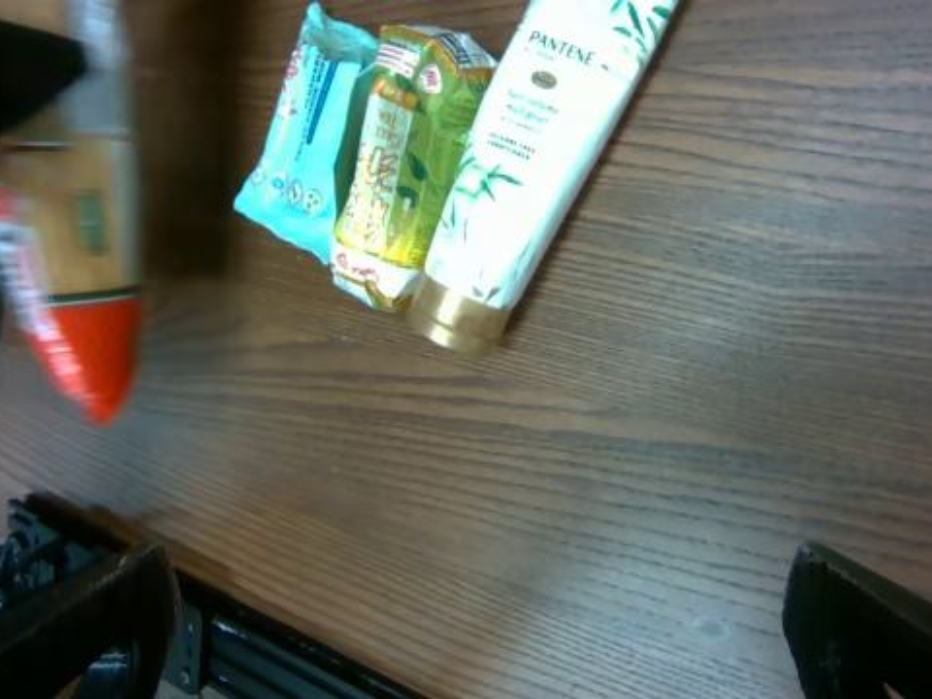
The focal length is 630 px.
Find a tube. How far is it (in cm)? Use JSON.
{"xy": [581, 49], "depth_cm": 27.9}
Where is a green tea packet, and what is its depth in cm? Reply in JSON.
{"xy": [433, 66], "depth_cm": 29.7}
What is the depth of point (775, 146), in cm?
27.2
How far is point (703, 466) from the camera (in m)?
0.298
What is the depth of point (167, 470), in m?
0.472
